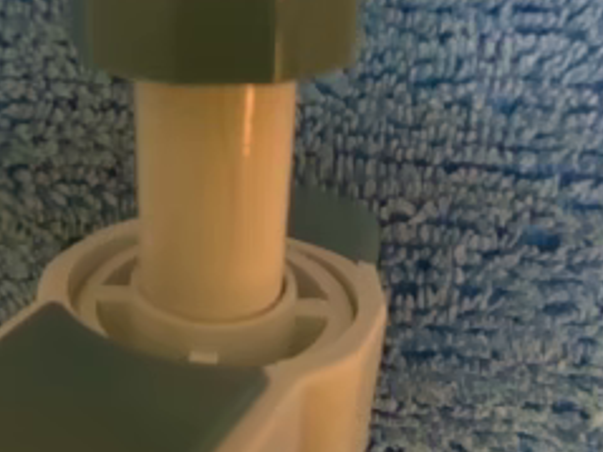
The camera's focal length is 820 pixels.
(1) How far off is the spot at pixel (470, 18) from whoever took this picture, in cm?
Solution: The estimated depth of the spot at pixel (470, 18) from the camera is 8.5 cm.
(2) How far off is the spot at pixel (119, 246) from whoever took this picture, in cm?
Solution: The estimated depth of the spot at pixel (119, 246) from the camera is 7.6 cm.
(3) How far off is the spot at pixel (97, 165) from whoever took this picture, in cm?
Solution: The estimated depth of the spot at pixel (97, 165) from the camera is 8.9 cm.
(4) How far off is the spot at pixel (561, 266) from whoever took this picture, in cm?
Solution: The estimated depth of the spot at pixel (561, 266) from the camera is 9.6 cm.
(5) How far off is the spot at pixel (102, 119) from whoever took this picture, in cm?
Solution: The estimated depth of the spot at pixel (102, 119) from the camera is 8.7 cm.
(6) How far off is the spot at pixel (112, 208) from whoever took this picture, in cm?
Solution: The estimated depth of the spot at pixel (112, 208) from the camera is 9.1 cm.
